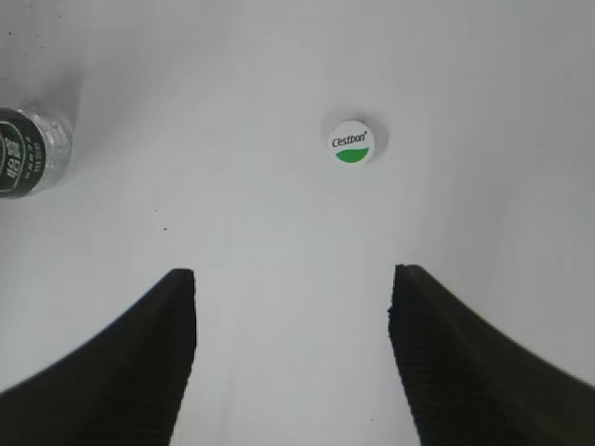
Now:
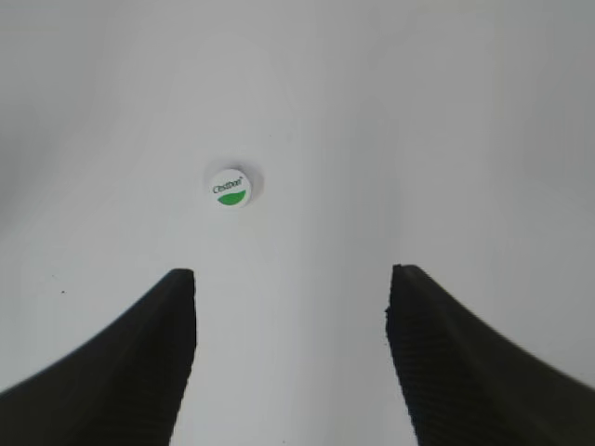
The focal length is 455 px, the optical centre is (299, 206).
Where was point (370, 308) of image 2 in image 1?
[488, 297]
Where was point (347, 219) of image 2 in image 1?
[479, 195]
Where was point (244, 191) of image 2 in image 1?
[366, 149]
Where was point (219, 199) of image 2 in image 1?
[338, 154]
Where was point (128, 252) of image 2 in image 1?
[233, 197]
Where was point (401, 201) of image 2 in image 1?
[549, 182]
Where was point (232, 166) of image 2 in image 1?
[357, 118]
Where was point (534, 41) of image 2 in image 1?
out of view
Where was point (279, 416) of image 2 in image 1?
[368, 391]
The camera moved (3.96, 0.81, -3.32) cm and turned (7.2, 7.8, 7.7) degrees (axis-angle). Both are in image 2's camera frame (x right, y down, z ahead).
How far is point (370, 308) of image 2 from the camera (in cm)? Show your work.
In image 1: (488, 297)
Lens distortion: small
With the camera's turn undone = (488, 297) rotated by (-7.2, -7.8, -7.7) degrees = (437, 330)
Parallax in x = 437 - 370 = 67 px
Pixels from centre = 437 - 299 = 138 px
Depth = (focal length * move right - pixels from centre * move ahead) / parallax = (455 * 3.96 - 138 * (-3.32)) / 67 = (1801.8 - (-458.16)) / 67 = 2259.96 / 67 = 33.7 cm
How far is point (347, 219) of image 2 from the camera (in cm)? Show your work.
In image 1: (479, 195)
Lens distortion: small
With the camera's turn undone = (479, 195) rotated by (-7.2, -7.8, -7.7) degrees = (412, 232)
Parallax in x = 412 - 347 = 65 px
Pixels from centre = 412 - 299 = 113 px
Depth = (focal length * move right - pixels from centre * move ahead) / parallax = (455 * 3.96 - 113 * (-3.32)) / 65 = (1801.8 - (-375.16)) / 65 = 2176.96 / 65 = 33.5 cm
